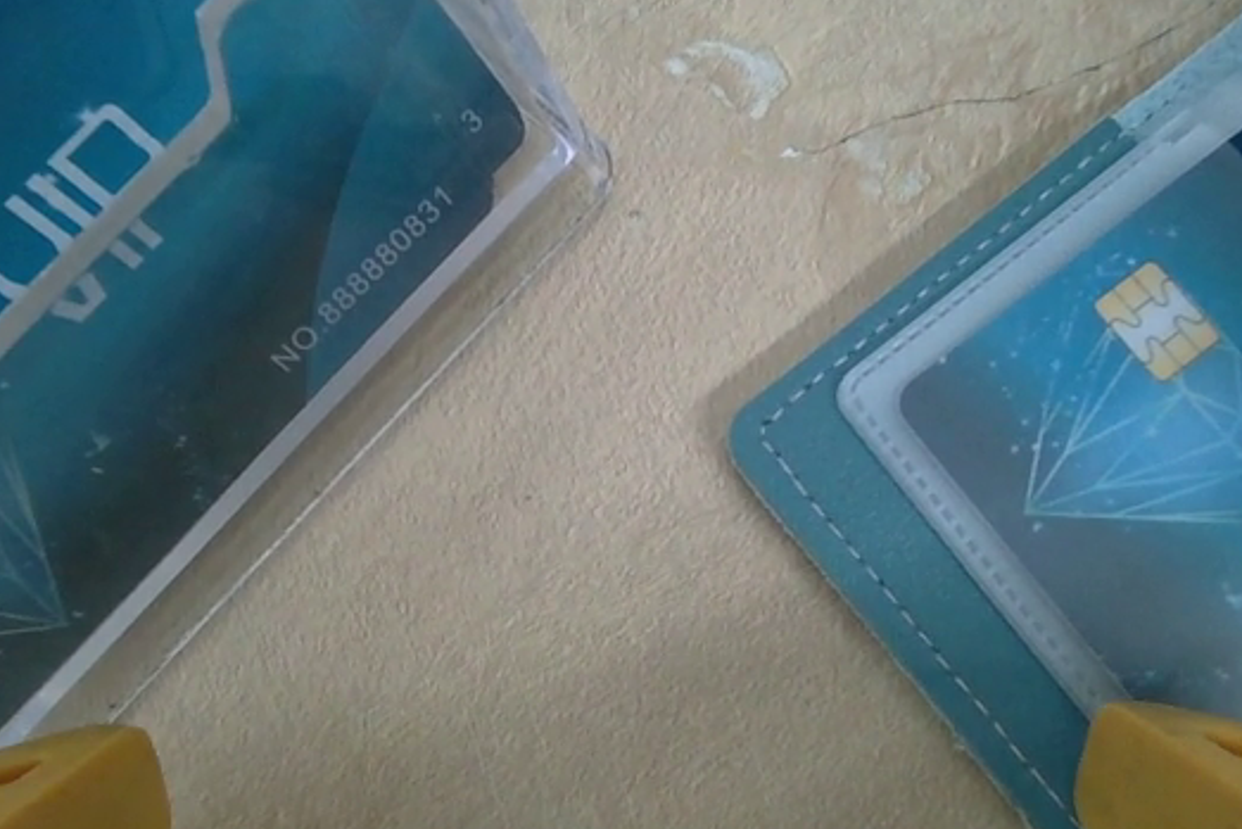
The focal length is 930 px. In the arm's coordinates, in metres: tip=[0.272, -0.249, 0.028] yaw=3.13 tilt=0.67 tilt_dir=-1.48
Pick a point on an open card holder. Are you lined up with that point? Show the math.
Open card holder: pixel (898, 542)
Spot straight below the gripper: (618, 740)
Offset right in the image ~ 0.032 m
Offset up in the image ~ 0.022 m
Image right, in the arm's axes = (cos(yaw), sin(yaw)) = (cos(3.13), sin(3.13)) = (-1.000, 0.012)
Image up, in the arm's axes = (-sin(yaw), cos(yaw)) = (-0.012, -1.000)
Move = offset right * image right + offset up * image up = 0.032 * (-1.000, 0.012) + 0.022 * (-0.012, -1.000) = (-0.032, -0.022) m
New position = tip + move = (0.272, -0.249) + (-0.032, -0.022) = (0.240, -0.271) m
Distance to move = sqrt((-0.032)**2 + (-0.022)**2) = 0.039 m
Lined up (within 0.02 m)? 0.039 >= 0.02, so no
